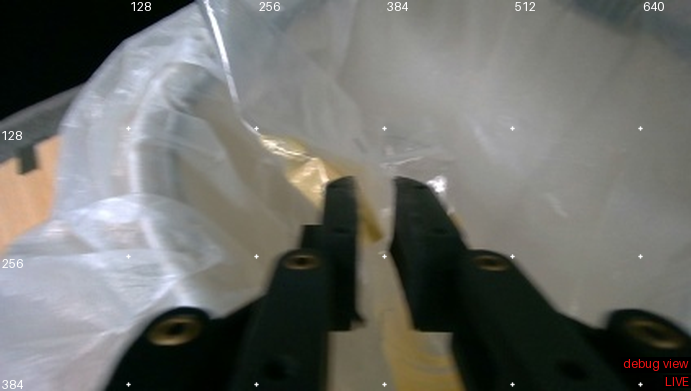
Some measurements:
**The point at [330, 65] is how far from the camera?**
approx. 17.9 cm

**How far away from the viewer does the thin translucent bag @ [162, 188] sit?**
approx. 10.6 cm

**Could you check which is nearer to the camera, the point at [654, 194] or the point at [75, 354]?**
the point at [75, 354]

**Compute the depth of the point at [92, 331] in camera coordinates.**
approx. 8.3 cm

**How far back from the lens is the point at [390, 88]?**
approx. 21.0 cm

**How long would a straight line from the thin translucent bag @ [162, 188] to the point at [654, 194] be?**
approx. 20.4 cm

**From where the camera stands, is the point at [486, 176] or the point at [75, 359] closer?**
the point at [75, 359]

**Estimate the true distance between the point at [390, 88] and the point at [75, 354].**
approx. 18.6 cm

